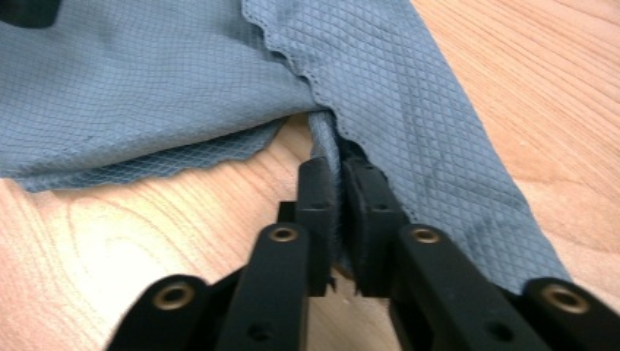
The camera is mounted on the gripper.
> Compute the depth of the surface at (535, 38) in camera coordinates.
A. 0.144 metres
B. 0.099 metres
A
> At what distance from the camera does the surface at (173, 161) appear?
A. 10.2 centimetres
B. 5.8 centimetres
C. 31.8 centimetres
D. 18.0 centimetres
A
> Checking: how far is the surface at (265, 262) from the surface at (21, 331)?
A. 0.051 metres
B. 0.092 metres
B
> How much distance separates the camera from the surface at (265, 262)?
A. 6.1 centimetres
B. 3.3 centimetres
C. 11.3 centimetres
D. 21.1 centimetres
A
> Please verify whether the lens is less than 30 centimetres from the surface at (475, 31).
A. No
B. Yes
B
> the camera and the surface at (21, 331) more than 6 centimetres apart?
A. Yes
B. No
A
